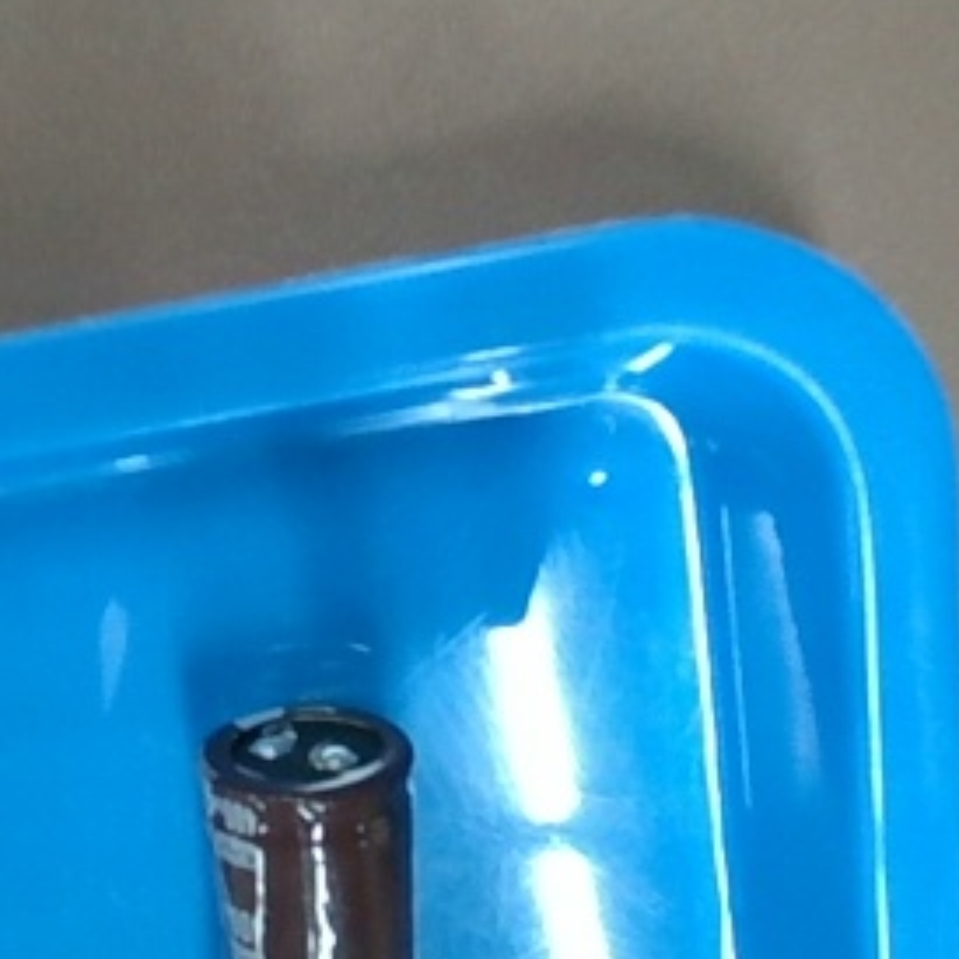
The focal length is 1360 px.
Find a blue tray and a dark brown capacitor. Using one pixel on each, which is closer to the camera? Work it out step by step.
Blue tray: pixel (876, 446), depth ≈ 15.8 cm
Dark brown capacitor: pixel (316, 939), depth ≈ 18.4 cm
Compare the depths: 15.8 < 18.4
Answer: blue tray
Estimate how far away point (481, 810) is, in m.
0.209
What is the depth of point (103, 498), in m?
0.194
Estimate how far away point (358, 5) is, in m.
0.175
